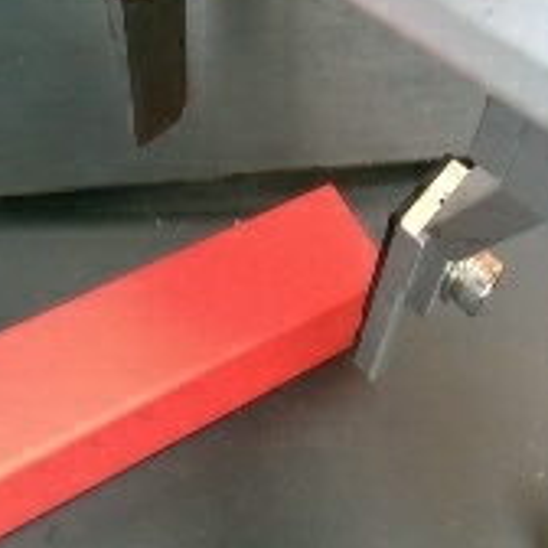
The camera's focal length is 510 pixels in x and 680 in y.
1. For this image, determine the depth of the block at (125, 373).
Roughly 5.8 inches.
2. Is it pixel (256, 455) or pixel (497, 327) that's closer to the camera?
Pixel (256, 455).
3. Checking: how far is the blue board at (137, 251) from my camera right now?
Blue board not found.
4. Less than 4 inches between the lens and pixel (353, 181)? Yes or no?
No.
